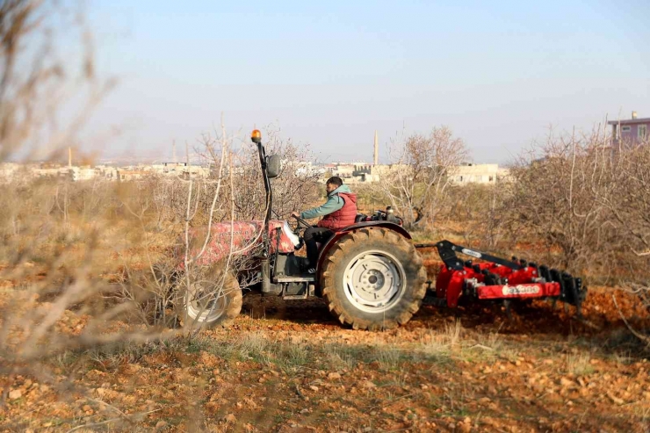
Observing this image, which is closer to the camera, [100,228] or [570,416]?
[100,228]

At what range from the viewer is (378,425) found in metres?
4.31

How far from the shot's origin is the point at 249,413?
4449 mm

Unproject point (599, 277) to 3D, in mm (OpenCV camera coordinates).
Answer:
(4123, 924, 9961)

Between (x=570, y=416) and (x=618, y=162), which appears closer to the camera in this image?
(x=570, y=416)

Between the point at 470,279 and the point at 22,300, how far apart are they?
609 cm

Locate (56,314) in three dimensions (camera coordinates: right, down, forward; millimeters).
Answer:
(-798, 293, 1973)

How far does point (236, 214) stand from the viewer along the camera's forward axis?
33.1ft

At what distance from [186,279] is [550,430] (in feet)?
10.6

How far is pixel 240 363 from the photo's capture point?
5562mm

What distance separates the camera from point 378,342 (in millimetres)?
6773

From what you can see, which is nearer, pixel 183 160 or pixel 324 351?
pixel 183 160

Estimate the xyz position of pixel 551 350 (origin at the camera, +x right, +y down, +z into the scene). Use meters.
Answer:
(2.12, 1.26, 6.22)

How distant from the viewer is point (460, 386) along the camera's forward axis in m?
5.12

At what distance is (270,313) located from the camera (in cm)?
870

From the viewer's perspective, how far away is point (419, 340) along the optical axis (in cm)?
679

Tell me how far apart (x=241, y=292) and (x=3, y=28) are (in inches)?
223

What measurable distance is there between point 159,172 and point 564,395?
3560 millimetres

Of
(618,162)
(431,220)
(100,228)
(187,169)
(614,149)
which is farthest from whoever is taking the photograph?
(431,220)

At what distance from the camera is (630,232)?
7.18m

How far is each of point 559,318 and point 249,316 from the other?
3.70 metres

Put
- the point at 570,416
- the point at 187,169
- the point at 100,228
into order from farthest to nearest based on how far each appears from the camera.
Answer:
the point at 187,169 > the point at 570,416 > the point at 100,228

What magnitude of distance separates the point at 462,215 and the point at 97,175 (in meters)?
22.9
